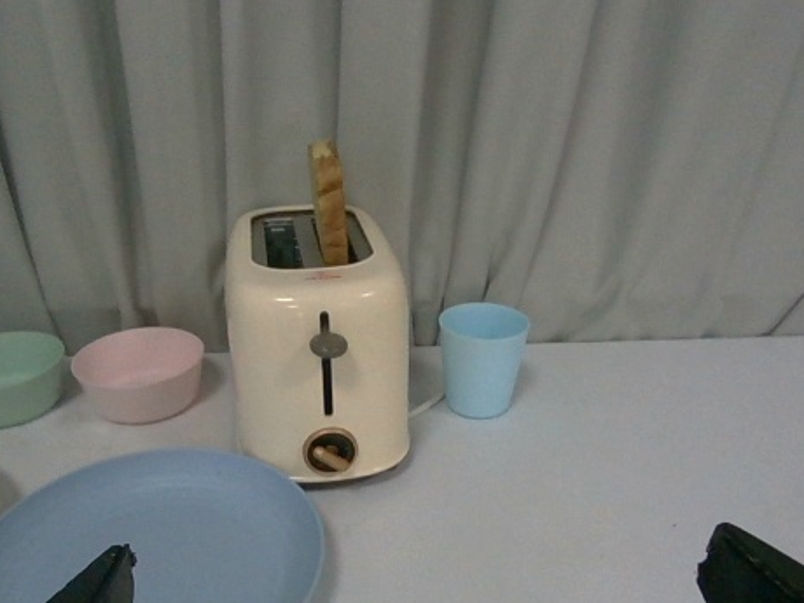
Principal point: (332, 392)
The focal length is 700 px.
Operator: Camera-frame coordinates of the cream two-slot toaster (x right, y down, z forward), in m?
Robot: [-0.009, -0.040, 0.462]
